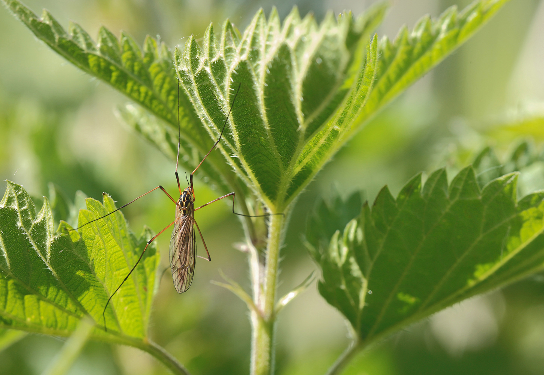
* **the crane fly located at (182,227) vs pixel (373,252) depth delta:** 3.3cm
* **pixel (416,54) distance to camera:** 9.9cm
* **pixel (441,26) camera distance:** 9.9cm
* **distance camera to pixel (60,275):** 8.9cm
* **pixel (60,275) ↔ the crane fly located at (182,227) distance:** 4.0cm
